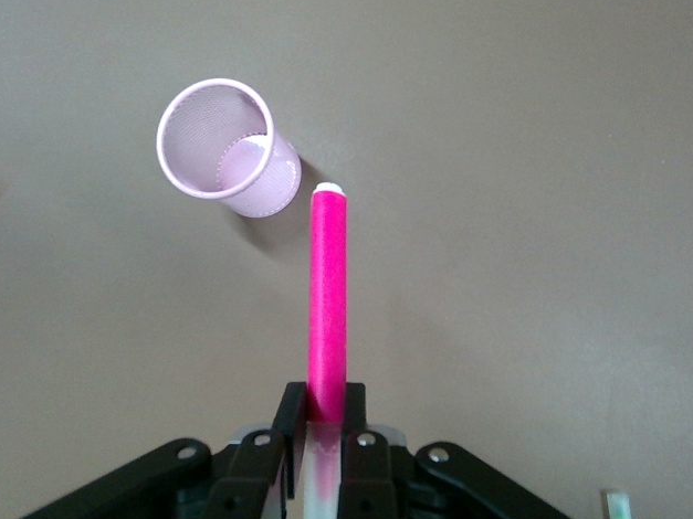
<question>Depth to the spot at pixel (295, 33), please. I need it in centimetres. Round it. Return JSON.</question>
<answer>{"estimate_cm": 41}</answer>
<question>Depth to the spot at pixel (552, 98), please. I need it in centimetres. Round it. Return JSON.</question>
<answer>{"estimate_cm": 37}</answer>
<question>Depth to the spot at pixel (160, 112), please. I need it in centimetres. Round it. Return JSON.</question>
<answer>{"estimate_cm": 43}</answer>
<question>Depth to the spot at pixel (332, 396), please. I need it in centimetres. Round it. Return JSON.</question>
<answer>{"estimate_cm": 15}</answer>
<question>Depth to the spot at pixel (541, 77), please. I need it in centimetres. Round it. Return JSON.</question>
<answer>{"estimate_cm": 38}</answer>
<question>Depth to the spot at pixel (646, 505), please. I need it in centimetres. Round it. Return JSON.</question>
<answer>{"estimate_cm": 34}</answer>
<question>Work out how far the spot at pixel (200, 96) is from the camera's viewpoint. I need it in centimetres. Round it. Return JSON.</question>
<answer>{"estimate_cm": 33}</answer>
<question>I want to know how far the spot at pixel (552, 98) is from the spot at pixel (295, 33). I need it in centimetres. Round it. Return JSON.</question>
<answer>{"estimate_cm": 24}</answer>
